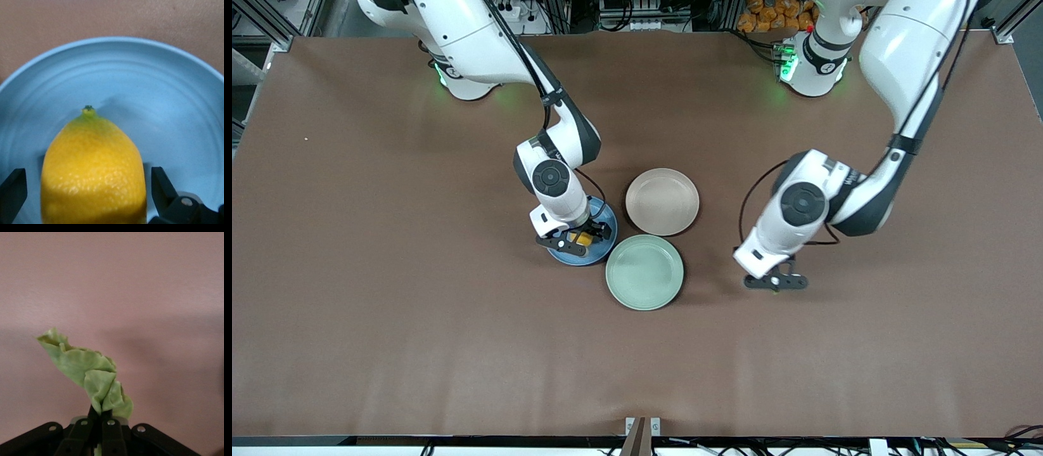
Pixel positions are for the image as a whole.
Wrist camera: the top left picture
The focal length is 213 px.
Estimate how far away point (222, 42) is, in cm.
14.4
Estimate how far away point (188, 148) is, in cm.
14.4
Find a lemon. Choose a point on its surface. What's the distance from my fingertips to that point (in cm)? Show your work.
Where the fingertips would meet: pixel (89, 170), depth ≈ 16.4 cm
Lemon: pixel (94, 172), depth ≈ 10.0 cm
Forward = object depth − fingertip depth = 10.0 − 16.4 = -6.4 cm
Right of the fingertips ≈ 0.6 cm
Down from the fingertips ≈ -2.2 cm
Straight-line distance = √(forward² + right² + down²) = √((-6.4)² + 0.6² + (-2.2)²) = 6.8 cm
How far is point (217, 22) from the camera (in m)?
0.14
